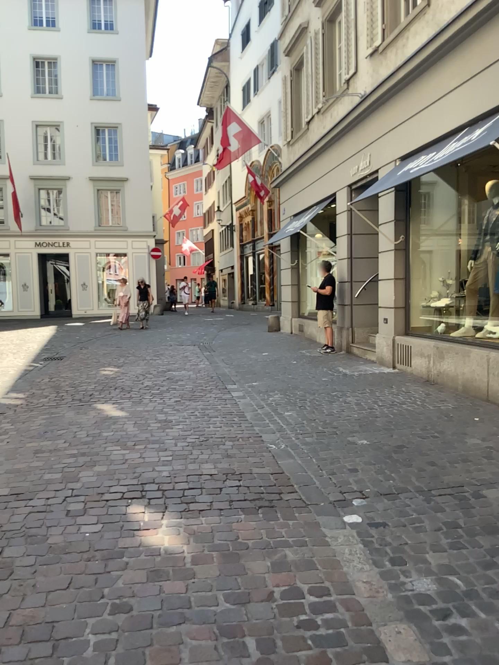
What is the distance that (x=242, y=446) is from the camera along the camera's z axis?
444 centimetres

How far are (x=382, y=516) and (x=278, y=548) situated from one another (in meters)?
0.71

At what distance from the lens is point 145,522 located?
3004mm

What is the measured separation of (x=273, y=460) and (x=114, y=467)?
3.76 ft

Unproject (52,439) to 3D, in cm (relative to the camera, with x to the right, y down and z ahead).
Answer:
(-162, 88, 451)

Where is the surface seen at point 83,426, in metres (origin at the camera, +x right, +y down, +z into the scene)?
(-1.48, 0.84, 4.89)

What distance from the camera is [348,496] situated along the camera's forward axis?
3.41 meters

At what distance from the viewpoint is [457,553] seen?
2672 mm

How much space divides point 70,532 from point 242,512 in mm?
932

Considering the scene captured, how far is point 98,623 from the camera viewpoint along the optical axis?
2.12 meters

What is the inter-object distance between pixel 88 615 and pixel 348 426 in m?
3.19

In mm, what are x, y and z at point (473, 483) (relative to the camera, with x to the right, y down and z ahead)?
(1420, 975, 3531)

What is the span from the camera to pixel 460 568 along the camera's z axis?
2.53m

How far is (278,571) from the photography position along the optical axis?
2496 mm

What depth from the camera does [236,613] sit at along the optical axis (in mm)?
2182

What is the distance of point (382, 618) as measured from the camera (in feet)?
7.11
